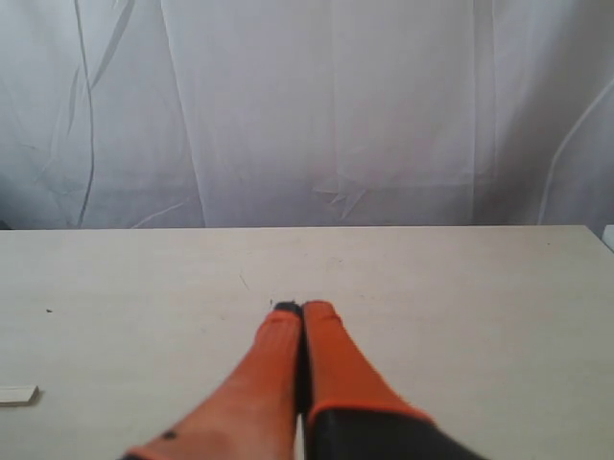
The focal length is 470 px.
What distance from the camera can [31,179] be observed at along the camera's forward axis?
86.2 centimetres

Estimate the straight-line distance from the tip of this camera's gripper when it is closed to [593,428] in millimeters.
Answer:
392

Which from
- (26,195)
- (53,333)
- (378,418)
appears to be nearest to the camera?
(378,418)

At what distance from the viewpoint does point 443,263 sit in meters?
0.615

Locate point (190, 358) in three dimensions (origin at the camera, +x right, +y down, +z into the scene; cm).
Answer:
(-11.7, 15.1, 48.2)

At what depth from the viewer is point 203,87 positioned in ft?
2.422

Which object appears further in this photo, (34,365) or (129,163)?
(129,163)

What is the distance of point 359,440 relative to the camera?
6.3 centimetres

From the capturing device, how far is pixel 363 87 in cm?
71.0

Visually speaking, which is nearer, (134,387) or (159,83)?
(134,387)

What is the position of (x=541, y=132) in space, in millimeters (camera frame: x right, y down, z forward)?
(355, -117, 718)

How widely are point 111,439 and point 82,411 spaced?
0.154ft

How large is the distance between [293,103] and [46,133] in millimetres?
429

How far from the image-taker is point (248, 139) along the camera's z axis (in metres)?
0.773

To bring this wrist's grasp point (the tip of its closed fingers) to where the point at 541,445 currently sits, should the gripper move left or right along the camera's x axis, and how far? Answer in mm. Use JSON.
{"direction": "right", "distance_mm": 189}

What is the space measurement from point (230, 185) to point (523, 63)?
1.605ft

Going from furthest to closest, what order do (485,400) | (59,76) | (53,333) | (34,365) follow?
(59,76), (53,333), (34,365), (485,400)

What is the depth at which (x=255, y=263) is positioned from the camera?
0.633 meters

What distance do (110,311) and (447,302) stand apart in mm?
390

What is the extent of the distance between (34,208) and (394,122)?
2.232ft

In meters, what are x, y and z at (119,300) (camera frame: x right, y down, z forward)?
(-0.224, 0.109, 0.573)

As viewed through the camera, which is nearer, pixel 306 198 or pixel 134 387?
pixel 134 387

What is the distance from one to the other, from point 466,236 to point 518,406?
29.4cm

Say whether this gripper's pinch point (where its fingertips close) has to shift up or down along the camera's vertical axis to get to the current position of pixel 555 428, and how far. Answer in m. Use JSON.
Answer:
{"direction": "down", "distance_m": 0.149}

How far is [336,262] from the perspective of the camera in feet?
2.060

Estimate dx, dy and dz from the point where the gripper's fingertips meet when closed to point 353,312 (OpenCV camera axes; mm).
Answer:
(54, 84, 414)

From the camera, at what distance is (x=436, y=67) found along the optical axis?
0.684 metres
